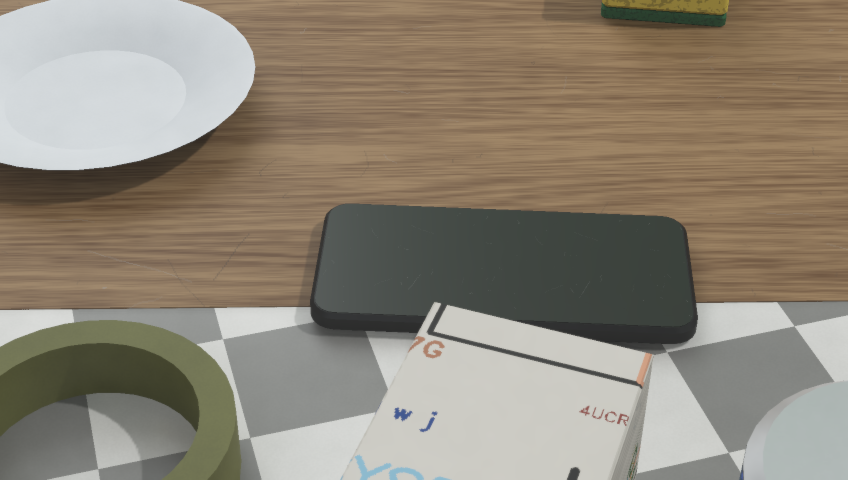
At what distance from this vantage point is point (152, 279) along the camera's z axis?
569 millimetres

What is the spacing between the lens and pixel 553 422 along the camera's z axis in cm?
38.5

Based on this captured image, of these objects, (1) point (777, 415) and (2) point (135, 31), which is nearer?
(1) point (777, 415)

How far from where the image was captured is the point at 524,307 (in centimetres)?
54.5

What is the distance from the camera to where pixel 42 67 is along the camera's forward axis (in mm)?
679

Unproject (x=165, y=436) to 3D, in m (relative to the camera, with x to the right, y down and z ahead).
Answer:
(-0.089, 0.067, 0.505)

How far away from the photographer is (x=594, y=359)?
40.4 centimetres

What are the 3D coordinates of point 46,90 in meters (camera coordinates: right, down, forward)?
(-0.170, -0.067, 0.664)

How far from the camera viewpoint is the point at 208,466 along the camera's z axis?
0.463 metres

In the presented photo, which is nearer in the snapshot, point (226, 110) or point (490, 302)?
point (490, 302)

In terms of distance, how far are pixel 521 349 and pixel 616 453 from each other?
4.5 centimetres

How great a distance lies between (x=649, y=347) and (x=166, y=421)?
17.7 cm

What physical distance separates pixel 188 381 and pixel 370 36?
0.266 metres

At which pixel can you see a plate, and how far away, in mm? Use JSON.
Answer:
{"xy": [114, 80], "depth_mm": 671}

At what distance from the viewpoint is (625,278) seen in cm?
55.9

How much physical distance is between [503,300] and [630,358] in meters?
0.147

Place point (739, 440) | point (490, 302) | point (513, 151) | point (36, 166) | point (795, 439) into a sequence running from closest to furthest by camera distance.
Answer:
point (795, 439) < point (739, 440) < point (490, 302) < point (36, 166) < point (513, 151)

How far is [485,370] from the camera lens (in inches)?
15.75
